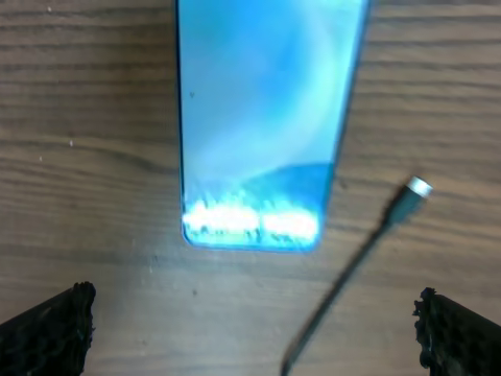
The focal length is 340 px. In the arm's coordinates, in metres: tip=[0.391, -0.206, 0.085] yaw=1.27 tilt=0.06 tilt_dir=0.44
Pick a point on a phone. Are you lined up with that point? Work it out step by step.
Phone: pixel (267, 50)
Going straight down, the gripper lands at: (253, 176)
Gap right in the image: about 0.006 m
Gap up in the image: about 0.058 m
Image right, in the arm's axes = (cos(yaw), sin(yaw)) = (cos(1.27), sin(1.27)) = (0.296, 0.955)
Image up, in the arm's axes = (-sin(yaw), cos(yaw)) = (-0.955, 0.296)
Move = gap right * image right + gap up * image up = 0.006 * (0.296, 0.955) + 0.058 * (-0.955, 0.296) = (-0.054, 0.023) m
Target = tip + move = (0.391, -0.206) + (-0.054, 0.023) = (0.337, -0.183) m
Distance to move = sqrt((-0.054)^2 + 0.023^2) = 0.059 m
Lined up (within 0.02 m)? 0.059 >= 0.02, so no
